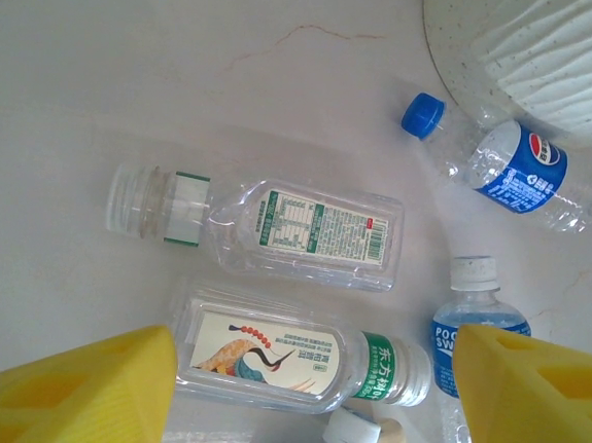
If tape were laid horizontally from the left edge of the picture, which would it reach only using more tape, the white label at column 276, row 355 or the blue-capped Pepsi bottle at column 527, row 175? The blue-capped Pepsi bottle
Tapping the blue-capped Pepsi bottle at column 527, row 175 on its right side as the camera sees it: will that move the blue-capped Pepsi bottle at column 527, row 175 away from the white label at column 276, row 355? No
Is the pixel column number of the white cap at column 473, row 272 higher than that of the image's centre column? Yes
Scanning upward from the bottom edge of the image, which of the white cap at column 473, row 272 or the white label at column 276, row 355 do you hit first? The white label
